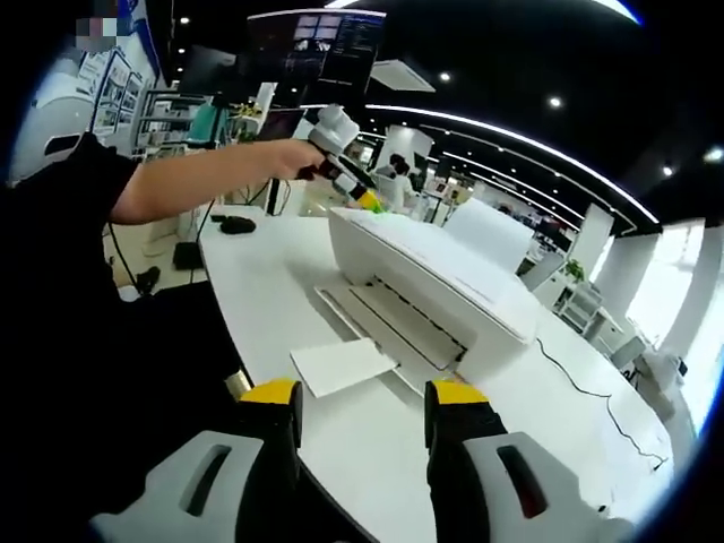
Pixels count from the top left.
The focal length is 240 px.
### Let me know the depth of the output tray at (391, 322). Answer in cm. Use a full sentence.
The camera sees the output tray at (391, 322) at a depth of 40.1 cm.

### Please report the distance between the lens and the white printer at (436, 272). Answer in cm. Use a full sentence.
The distance from the camera to the white printer at (436, 272) is 31.0 cm.

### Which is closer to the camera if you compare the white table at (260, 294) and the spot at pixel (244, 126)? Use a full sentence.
When the white table at (260, 294) and the spot at pixel (244, 126) are compared by distance to the camera, the closer is the white table at (260, 294).

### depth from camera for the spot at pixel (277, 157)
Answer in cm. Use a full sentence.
Measured from the camera, the spot at pixel (277, 157) is 31.8 cm away.

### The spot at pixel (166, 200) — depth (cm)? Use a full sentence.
From the lens, the spot at pixel (166, 200) is about 25.5 cm away.

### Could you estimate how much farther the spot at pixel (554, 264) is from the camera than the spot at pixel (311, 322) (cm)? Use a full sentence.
The range offset of the spot at pixel (554, 264) beyond the spot at pixel (311, 322) is 64.9 cm.

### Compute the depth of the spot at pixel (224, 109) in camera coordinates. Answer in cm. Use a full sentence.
The camera's distance to the spot at pixel (224, 109) comes out to 107.1 cm.

